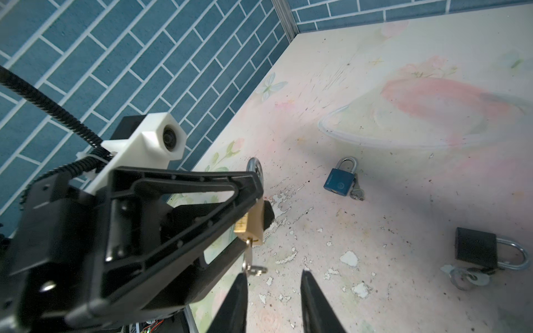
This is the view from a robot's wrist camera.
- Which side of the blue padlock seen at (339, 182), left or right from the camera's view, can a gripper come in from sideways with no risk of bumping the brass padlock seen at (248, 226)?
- Right.
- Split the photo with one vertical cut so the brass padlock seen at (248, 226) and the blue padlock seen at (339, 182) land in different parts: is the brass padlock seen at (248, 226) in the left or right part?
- Left.
